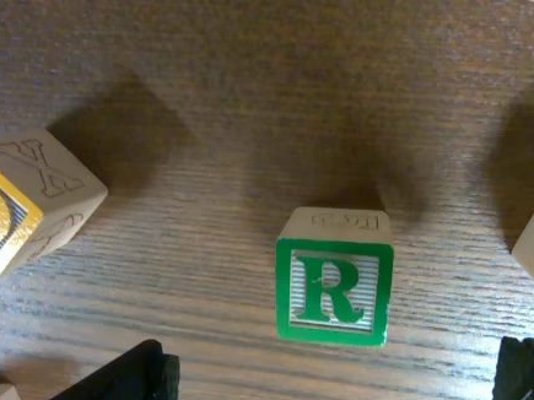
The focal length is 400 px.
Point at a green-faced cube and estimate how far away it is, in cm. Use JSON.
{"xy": [334, 246], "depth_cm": 10.2}
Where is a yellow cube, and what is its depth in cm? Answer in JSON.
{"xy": [15, 194], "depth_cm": 10.7}
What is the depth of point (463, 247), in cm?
12.9
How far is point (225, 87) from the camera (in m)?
0.124
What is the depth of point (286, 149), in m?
0.127
